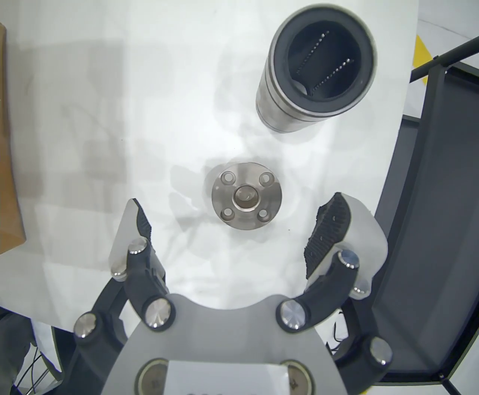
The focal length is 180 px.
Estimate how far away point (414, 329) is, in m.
0.40
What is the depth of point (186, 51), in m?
0.14
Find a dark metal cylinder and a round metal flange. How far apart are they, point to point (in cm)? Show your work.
Dark metal cylinder: pixel (320, 67), depth ≈ 11.0 cm
Round metal flange: pixel (247, 191), depth ≈ 11.4 cm
Difference in the image plane ≈ 9.3 cm
Depth difference = 11.4 - 11.0 = 0.4 cm
Total distance = sqrt(difference in the image plane^2 + depth difference^2) = sqrt(9.3^2 + 0.4^2) = 9.3 cm
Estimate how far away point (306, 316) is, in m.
0.06
